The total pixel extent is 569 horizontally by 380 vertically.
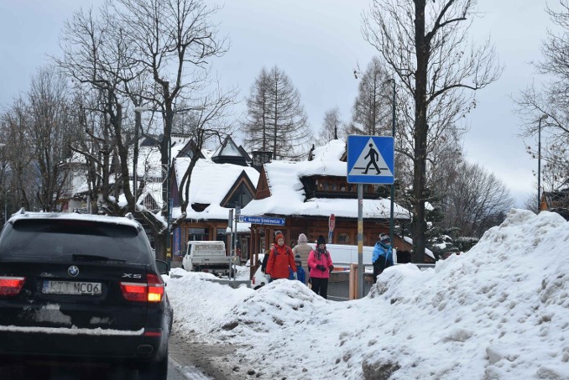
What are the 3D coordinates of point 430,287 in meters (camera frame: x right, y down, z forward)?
(1.70, 1.13, 9.36)

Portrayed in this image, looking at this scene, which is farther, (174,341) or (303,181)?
(303,181)

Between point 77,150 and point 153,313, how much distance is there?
32.5 m

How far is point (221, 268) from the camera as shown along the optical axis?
45.5 meters

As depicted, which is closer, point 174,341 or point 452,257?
point 452,257

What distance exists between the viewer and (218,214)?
6229 centimetres

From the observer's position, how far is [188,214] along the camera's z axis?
62.8 m

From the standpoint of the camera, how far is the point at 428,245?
4623cm

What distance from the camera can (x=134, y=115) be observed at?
132 feet

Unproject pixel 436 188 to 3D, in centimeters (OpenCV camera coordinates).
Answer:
(635, -7, 3353)

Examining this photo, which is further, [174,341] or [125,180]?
[125,180]

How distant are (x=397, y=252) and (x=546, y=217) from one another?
65.0 ft

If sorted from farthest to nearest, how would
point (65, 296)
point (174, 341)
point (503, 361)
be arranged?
point (174, 341) → point (65, 296) → point (503, 361)

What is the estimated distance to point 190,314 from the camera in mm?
17327

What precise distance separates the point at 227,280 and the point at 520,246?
20.4 metres

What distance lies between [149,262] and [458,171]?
66803 mm

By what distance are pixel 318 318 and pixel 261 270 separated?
458 inches

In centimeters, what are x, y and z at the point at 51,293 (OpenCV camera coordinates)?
(-213, 95, 741)

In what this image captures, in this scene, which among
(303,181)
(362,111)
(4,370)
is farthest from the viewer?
(362,111)

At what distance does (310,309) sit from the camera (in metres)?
12.9

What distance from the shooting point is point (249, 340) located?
1207cm

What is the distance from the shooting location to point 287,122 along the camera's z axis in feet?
257

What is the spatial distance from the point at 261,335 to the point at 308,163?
36.5 meters
